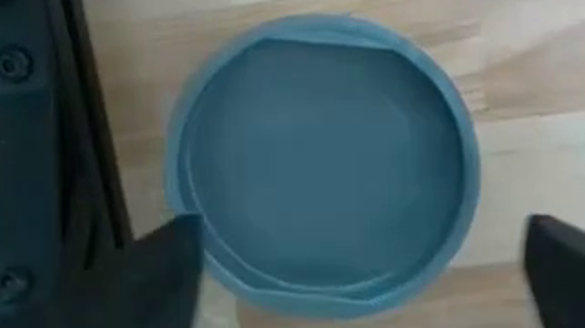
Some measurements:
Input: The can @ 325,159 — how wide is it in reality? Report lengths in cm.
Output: around 6.5 cm
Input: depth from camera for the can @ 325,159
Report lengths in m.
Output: around 0.126 m
